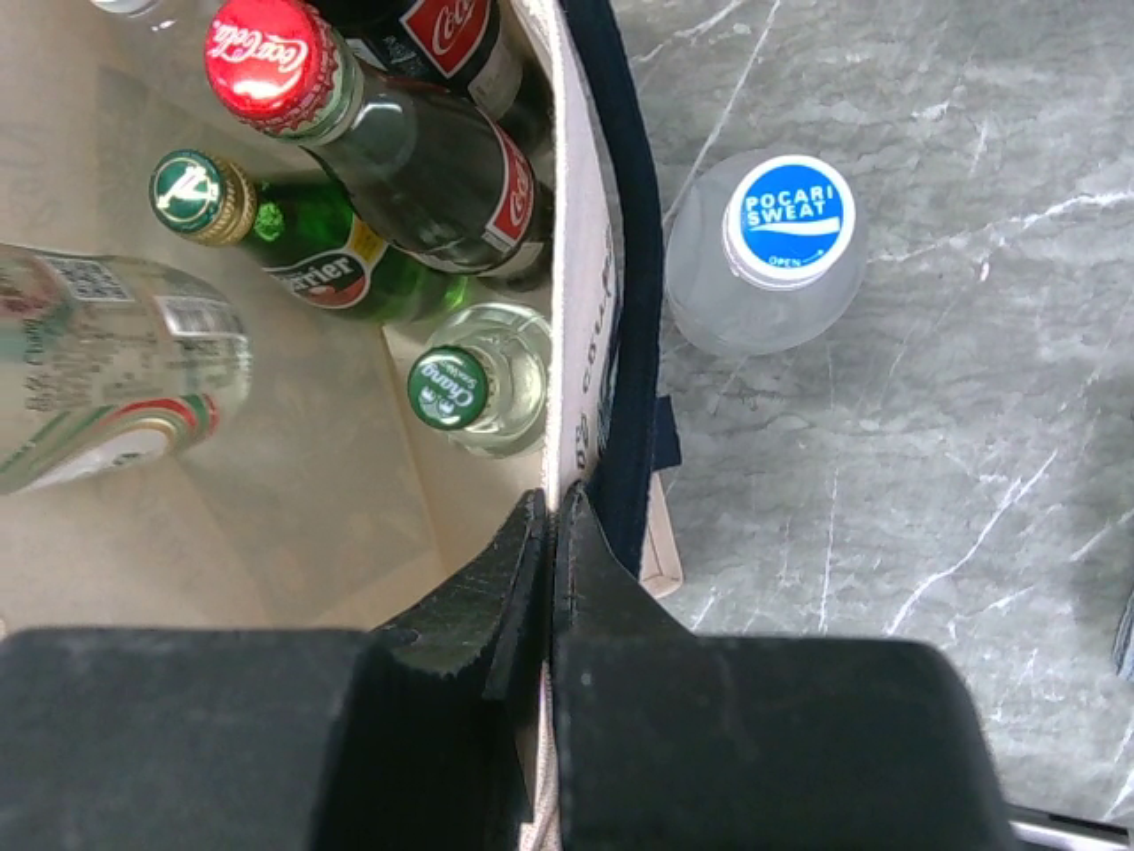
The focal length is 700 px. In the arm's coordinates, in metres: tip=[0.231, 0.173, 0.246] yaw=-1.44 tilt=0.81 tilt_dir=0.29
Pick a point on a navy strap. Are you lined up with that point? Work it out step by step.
Navy strap: pixel (621, 488)
Spot straight below the gripper: (644, 420)
Offset right in the image ≈ 0.012 m (measured parallel to the ground, though from here the point appears left of the landing spot)
Offset up in the image ≈ 0.001 m
Image right, in the arm's axes = (cos(yaw), sin(yaw)) = (cos(-1.44), sin(-1.44)) = (0.130, -0.991)
Image up, in the arm's axes = (-sin(yaw), cos(yaw)) = (0.991, 0.130)
Move = offset right × image right + offset up × image up = 0.012 × (0.130, -0.991) + 0.001 × (0.991, 0.130) = (0.003, -0.012) m
Goal = tip + move = (0.231, 0.173) + (0.003, -0.012) = (0.234, 0.161) m
Distance to move = √(0.003² + (-0.012)²) = 0.012 m
Lined up (within 0.02 m)? 0.012 < 0.02, so yes
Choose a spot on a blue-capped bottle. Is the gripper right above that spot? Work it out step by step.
Blue-capped bottle: pixel (766, 256)
Spot straight below the gripper: (644, 420)
Offset right in the image ≈ 0.045 m
Offset up in the image ≈ 0.058 m
Image right, in the arm's axes = (cos(yaw), sin(yaw)) = (cos(-1.44), sin(-1.44)) = (0.130, -0.991)
Image up, in the arm's axes = (-sin(yaw), cos(yaw)) = (0.991, 0.130)
Move = offset right × image right + offset up × image up = 0.045 × (0.130, -0.991) + 0.058 × (0.991, 0.130) = (0.063, -0.037) m
Goal = tip + move = (0.231, 0.173) + (0.063, -0.037) = (0.294, 0.136) m
Distance to move = √(0.063² + (-0.037)²) = 0.073 m
Lined up (within 0.02 m)? 0.073 ≥ 0.02, so no
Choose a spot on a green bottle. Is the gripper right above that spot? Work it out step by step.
Green bottle: pixel (296, 222)
Spot straight below the gripper: (644, 420)
Offset right in the image ≈ -0.112 m
Offset up in the image ≈ 0.081 m
Image right, in the arm's axes = (cos(yaw), sin(yaw)) = (cos(-1.44), sin(-1.44)) = (0.130, -0.991)
Image up, in the arm's axes = (-sin(yaw), cos(yaw)) = (0.991, 0.130)
Move = offset right × image right + offset up × image up = -0.112 × (0.130, -0.991) + 0.081 × (0.991, 0.130) = (0.066, 0.122) m
Goal = tip + move = (0.231, 0.173) + (0.066, 0.122) = (0.297, 0.295) m
Distance to move = √(0.066² + 0.122²) = 0.139 m
Lined up (within 0.02 m)? 0.139 ≥ 0.02, so no
